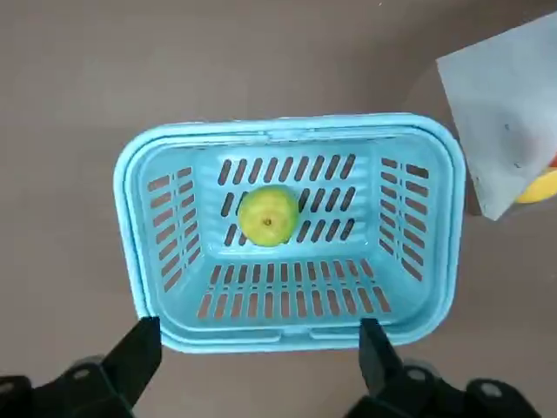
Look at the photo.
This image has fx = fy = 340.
Forward gap along the gripper's axis between gripper tips and the blue basket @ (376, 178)?
33.4 centimetres
Relative to the gripper's current aim, how far over and up or down is the blue basket?
13.9 centimetres right and 5.9 centimetres up
Looking down the gripper's axis, how far ahead of the tips is the green apple?
27.7 centimetres
